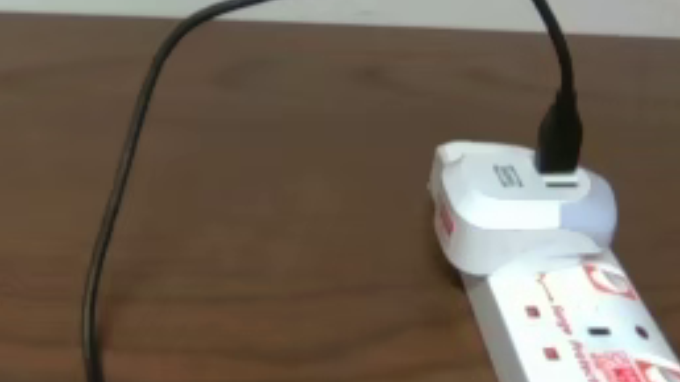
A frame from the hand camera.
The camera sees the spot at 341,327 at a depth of 34.9 centimeters.
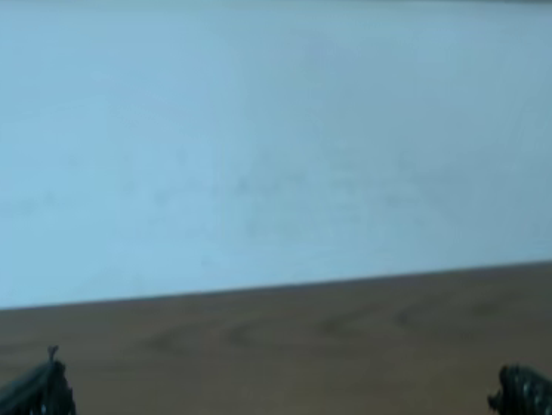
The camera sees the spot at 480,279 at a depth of 67.6 centimeters.
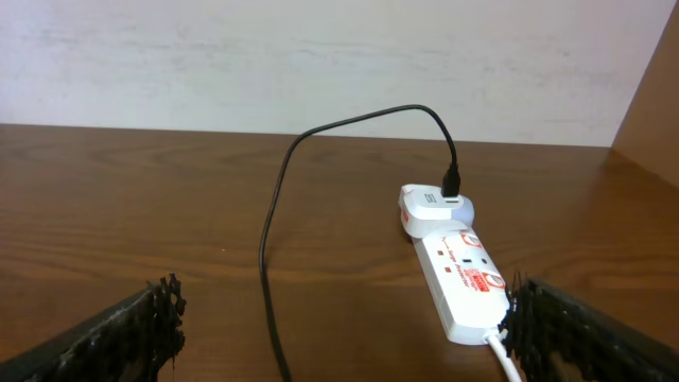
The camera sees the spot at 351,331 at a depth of 27.3 centimeters.
